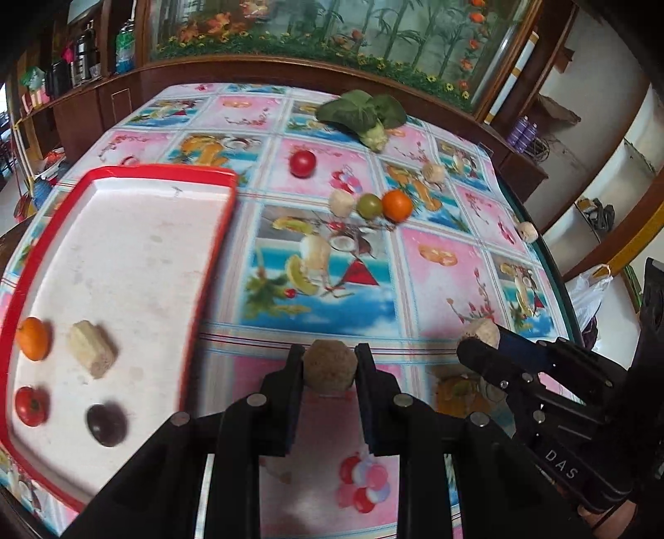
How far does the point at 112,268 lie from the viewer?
0.154 m

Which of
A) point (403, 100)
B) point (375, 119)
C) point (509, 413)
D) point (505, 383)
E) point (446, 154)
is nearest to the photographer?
point (505, 383)

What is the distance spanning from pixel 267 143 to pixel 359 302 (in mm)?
244

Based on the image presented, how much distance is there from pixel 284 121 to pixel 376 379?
39.8cm

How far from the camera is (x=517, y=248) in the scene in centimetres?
32.5

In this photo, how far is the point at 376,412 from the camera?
2.92 inches

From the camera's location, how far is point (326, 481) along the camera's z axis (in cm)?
12.5

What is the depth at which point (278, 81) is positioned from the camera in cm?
85.2

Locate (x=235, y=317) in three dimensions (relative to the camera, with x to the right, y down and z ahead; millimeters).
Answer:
(-65, 22, 169)

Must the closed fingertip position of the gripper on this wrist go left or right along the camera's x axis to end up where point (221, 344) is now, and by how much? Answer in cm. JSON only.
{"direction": "left", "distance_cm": 7.1}

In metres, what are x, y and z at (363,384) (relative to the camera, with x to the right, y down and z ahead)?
(0.013, 0.037, 0.090)

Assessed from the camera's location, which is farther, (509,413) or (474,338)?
(509,413)

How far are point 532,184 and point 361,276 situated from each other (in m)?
1.627

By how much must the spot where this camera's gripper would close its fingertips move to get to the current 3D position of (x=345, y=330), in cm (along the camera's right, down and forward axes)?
(1.3, -0.2, 5.4)

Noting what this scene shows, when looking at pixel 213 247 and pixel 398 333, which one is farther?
pixel 398 333

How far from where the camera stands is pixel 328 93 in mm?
922

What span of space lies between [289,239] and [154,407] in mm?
169

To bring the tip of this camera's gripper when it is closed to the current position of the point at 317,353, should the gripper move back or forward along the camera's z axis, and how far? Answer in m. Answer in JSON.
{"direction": "back", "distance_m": 0.028}

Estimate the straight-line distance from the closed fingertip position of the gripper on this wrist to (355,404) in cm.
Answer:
5.6

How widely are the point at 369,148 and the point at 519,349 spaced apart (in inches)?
13.42

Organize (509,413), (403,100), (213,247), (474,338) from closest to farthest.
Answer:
(474,338), (213,247), (509,413), (403,100)

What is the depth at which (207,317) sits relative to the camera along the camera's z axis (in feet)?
0.535

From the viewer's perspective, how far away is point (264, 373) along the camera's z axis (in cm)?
15.4

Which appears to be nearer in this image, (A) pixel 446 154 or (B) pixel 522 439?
(B) pixel 522 439

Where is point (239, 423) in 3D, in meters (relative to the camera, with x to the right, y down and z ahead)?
(-0.027, 0.041, 0.066)

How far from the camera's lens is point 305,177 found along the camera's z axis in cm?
26.7

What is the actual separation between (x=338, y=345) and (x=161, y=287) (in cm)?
14.1
